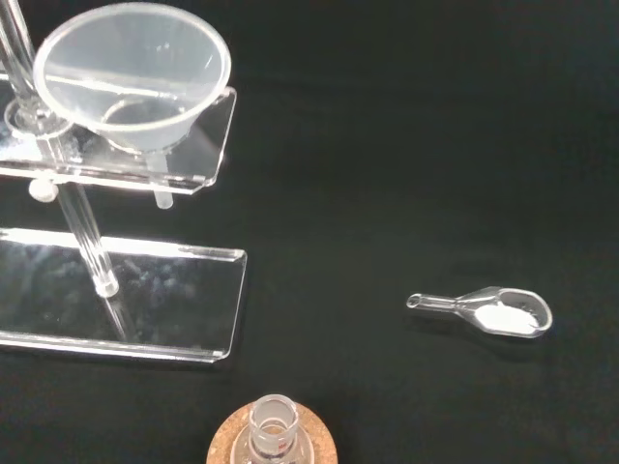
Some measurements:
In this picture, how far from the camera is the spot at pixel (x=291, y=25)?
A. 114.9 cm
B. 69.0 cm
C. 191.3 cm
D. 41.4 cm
B
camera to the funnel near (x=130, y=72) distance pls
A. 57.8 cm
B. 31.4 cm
B
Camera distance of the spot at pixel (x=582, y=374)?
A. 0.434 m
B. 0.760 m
A
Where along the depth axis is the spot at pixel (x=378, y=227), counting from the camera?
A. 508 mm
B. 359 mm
A
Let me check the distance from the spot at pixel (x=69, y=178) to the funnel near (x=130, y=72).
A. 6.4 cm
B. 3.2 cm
A
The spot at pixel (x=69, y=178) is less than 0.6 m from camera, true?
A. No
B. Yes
B
